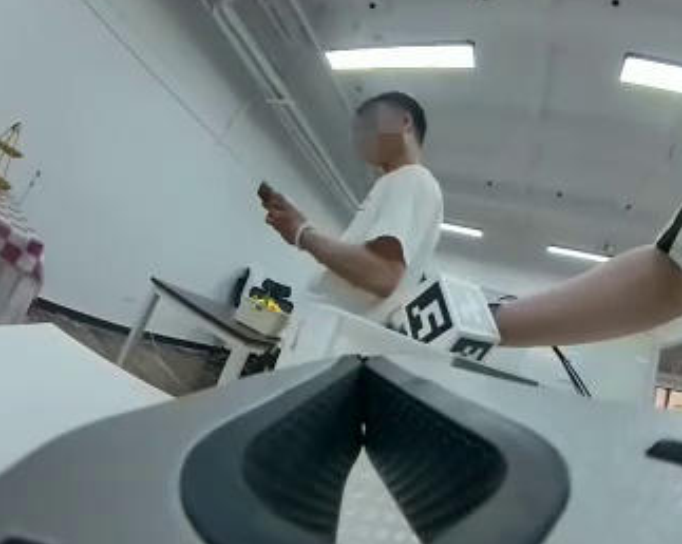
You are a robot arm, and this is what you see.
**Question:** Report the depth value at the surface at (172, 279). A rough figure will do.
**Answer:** 310 centimeters

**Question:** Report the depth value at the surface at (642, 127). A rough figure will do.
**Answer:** 219 centimeters

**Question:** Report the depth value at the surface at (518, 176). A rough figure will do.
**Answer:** 389 centimeters

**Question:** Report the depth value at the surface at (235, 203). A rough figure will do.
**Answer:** 346 centimeters

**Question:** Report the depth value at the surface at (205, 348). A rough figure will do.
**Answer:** 361 centimeters

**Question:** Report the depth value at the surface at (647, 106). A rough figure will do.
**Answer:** 196 centimeters

